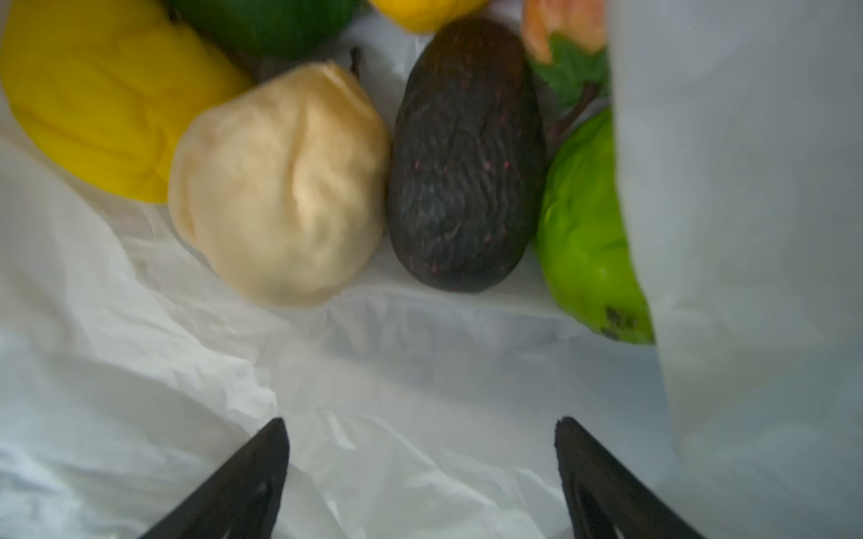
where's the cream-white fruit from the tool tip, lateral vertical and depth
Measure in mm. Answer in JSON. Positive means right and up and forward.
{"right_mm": -47, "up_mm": 70, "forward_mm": 38}
